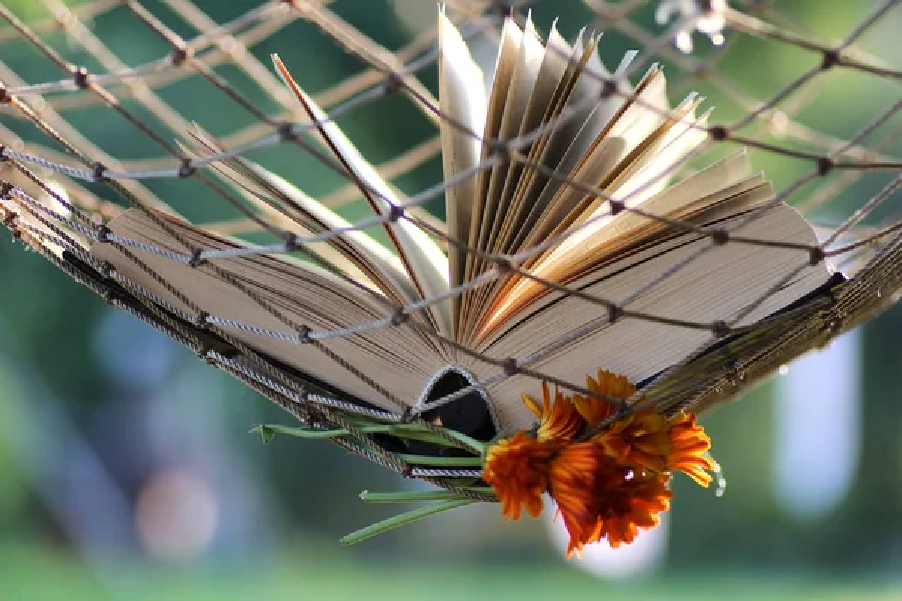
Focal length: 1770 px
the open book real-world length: 0.230 m
